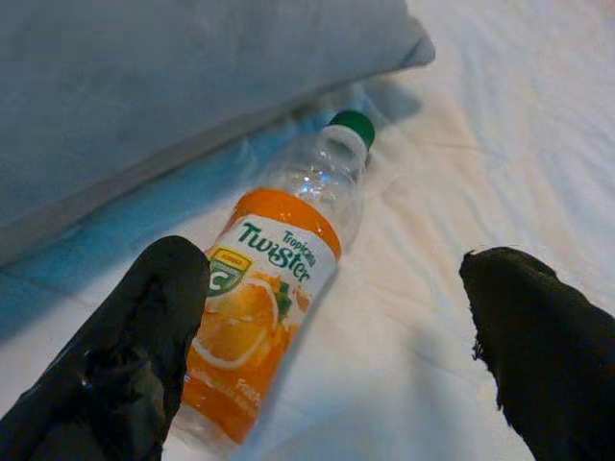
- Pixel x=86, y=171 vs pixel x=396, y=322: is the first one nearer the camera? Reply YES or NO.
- YES
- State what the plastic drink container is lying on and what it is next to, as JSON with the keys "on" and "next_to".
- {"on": "white sheet", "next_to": "pillow"}
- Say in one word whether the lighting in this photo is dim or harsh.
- Dim
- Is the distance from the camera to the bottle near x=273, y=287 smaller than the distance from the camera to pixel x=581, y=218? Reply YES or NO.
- YES
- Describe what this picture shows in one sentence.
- A clear plastic Tropicana Twister bottle with an orange label and a green cap lies on a white sheet beside a grey-blue pillow, with two black gripper fingers at the lower edges of the view.
